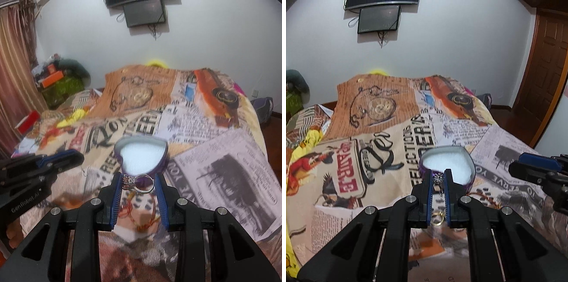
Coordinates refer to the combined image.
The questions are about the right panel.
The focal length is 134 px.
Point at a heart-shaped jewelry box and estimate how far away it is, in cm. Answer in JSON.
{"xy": [447, 164], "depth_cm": 23.7}
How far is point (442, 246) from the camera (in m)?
0.126
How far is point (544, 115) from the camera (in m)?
1.399
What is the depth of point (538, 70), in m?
1.338
